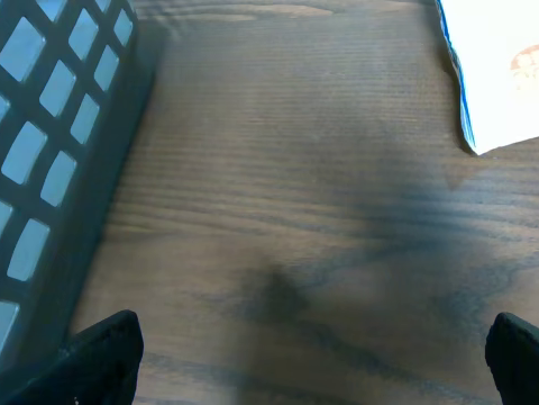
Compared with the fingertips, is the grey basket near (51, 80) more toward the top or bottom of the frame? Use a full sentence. The grey basket near (51, 80) is nearer the top of the frame than the fingertips.
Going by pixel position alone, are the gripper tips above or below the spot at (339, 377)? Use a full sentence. The gripper tips appear above the spot at (339, 377) in the frame.
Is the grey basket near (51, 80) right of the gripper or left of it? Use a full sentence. Aligning the TCP with the grey basket requires a shift to the left.
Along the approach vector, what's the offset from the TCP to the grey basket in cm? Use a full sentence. Looking down the gripper's axis, the fingertips are behind the grey basket by 10 cm.
